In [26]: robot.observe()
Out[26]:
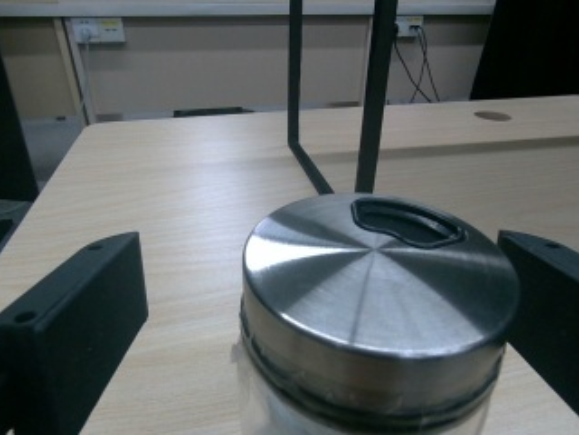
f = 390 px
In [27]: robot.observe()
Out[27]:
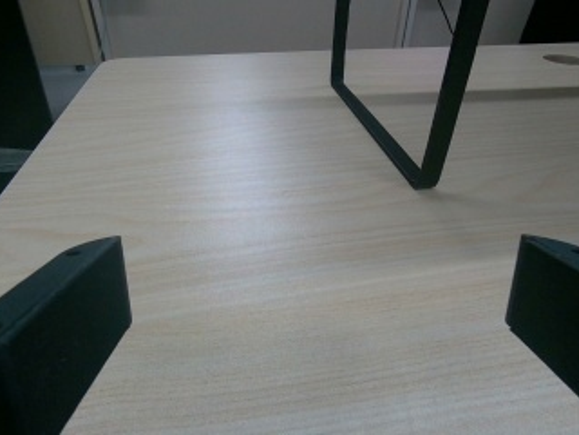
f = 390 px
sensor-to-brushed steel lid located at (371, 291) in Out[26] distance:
7.9 cm
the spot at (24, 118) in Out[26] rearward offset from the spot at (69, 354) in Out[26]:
142.7 cm
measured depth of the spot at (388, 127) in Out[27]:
32.9 cm
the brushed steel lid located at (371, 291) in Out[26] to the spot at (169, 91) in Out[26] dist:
166.0 cm
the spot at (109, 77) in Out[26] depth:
149.9 cm
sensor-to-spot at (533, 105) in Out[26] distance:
63.0 cm
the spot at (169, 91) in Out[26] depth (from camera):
157.3 cm
